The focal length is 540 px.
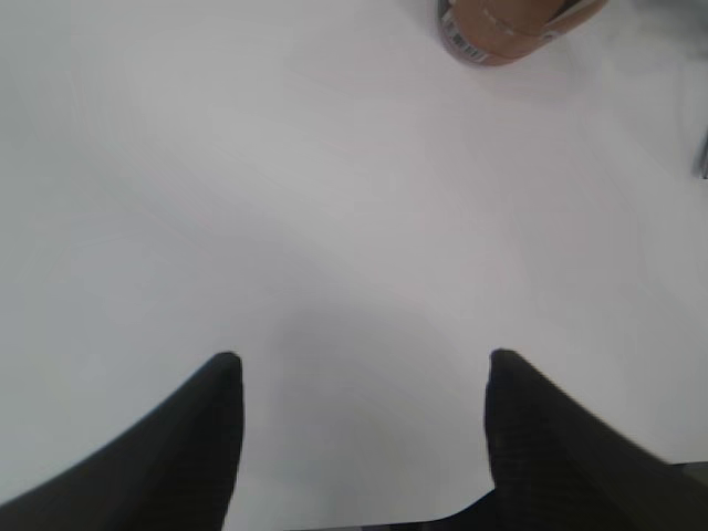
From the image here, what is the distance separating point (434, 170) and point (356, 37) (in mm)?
79

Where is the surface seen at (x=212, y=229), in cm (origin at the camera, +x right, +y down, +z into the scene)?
(-7.2, -0.9, 27.8)

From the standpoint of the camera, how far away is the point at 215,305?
282 millimetres

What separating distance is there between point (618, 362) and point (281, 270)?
20.4cm

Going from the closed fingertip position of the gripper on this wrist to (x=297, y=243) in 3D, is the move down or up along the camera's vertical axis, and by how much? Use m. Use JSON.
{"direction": "up", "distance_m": 0.033}

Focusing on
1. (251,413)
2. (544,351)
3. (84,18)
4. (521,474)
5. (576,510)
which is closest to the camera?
(576,510)

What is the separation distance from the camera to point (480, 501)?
1.044 ft

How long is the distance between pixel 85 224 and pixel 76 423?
10.2 cm

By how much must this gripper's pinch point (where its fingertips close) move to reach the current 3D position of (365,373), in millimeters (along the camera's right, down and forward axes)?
(4, 38, 178)

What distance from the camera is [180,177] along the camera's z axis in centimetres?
27.3

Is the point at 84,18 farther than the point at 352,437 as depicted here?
No

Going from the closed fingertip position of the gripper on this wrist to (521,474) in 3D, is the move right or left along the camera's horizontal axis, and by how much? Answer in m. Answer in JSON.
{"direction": "right", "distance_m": 0.028}

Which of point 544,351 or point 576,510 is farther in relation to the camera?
point 544,351

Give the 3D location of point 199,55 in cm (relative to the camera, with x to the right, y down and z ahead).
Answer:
(-7.6, -9.4, 26.8)

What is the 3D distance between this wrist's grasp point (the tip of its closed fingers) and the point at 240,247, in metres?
0.17

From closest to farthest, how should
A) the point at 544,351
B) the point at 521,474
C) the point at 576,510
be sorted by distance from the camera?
the point at 576,510, the point at 521,474, the point at 544,351

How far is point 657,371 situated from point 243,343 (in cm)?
24.2

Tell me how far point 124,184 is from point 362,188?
11.9 centimetres

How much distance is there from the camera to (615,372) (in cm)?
32.2

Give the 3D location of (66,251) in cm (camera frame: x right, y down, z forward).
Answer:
(-14.1, 0.2, 26.9)

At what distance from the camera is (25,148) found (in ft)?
0.86

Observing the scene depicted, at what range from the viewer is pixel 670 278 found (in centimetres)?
32.0

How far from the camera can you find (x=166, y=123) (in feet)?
0.88

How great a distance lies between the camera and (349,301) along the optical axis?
0.29 m

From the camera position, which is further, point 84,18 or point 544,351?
point 544,351

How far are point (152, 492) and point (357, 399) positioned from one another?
0.773 ft

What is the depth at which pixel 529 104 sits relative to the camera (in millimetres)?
296
